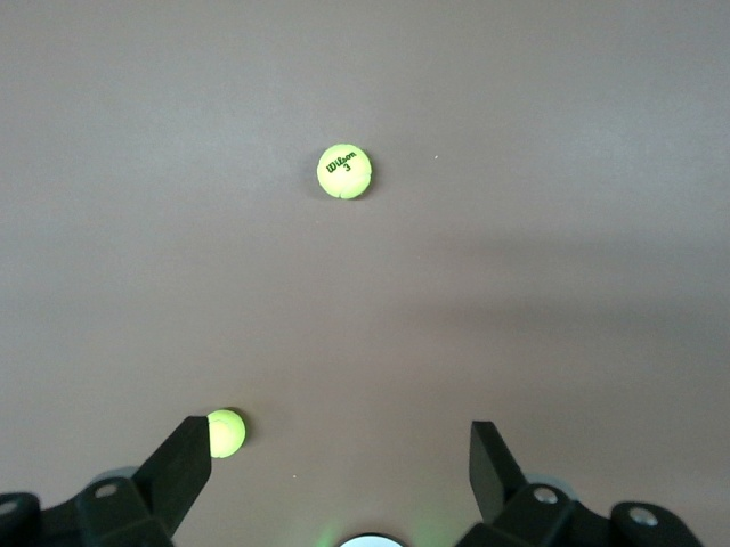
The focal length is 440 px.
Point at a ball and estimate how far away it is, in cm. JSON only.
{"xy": [343, 170], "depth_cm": 54.0}
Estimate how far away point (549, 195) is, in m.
0.60
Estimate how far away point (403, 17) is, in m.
0.56
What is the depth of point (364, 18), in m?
0.56
